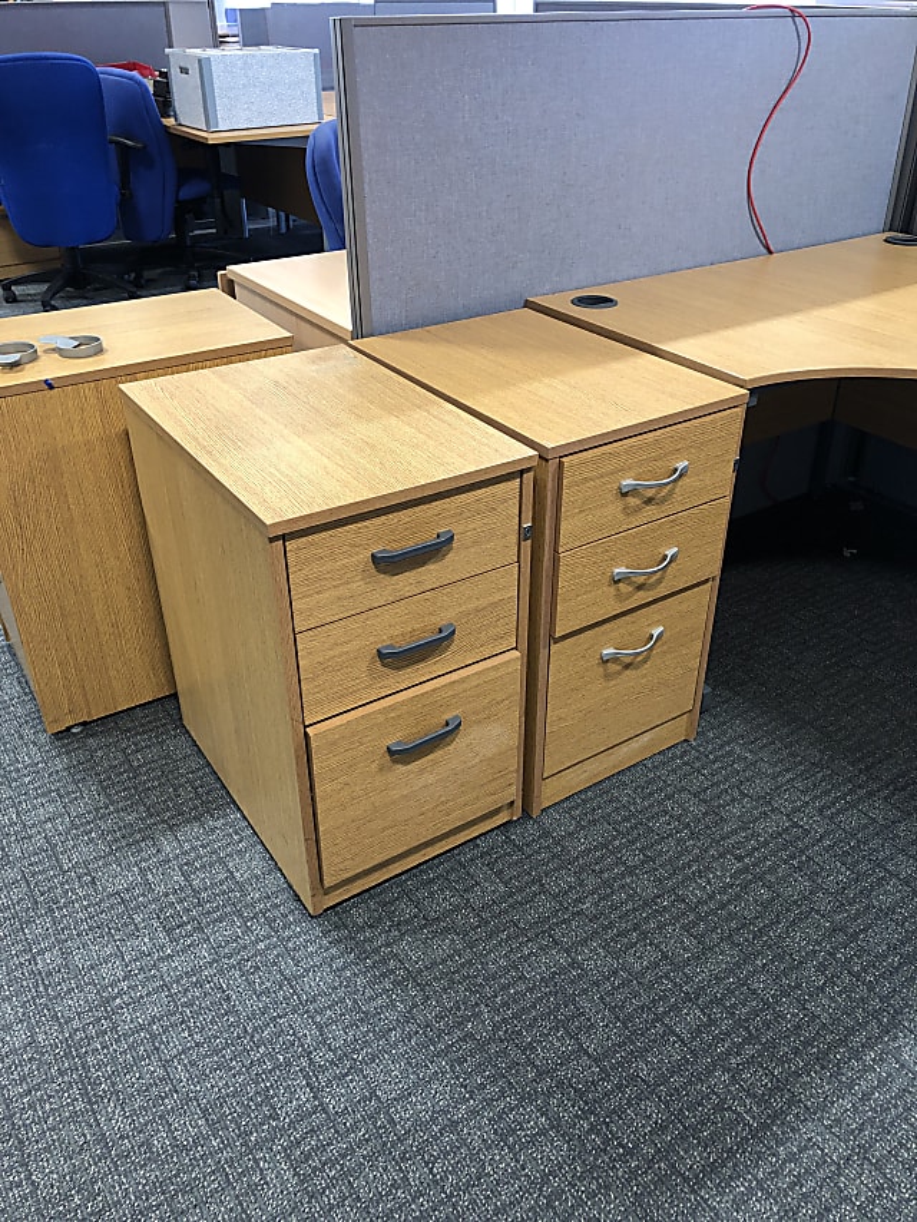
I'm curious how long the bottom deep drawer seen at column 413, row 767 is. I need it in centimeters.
about 39.0 cm

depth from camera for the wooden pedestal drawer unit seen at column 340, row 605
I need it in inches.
about 79.8 in

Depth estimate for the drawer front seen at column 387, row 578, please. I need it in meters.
about 2.054 m

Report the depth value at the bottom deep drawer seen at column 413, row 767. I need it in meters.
about 2.220 m

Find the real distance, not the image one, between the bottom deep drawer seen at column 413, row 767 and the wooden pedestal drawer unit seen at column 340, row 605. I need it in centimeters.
about 33.0 cm

